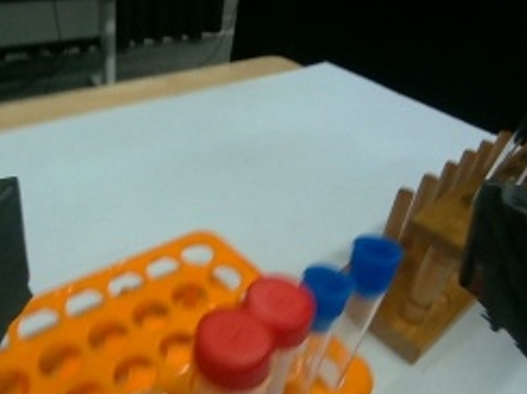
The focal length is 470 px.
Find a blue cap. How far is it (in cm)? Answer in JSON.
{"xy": [325, 280], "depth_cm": 15.2}
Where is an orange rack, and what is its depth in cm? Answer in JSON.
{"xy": [97, 345], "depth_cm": 20.8}
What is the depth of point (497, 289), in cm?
7.7
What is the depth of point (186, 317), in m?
0.22
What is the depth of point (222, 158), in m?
0.44
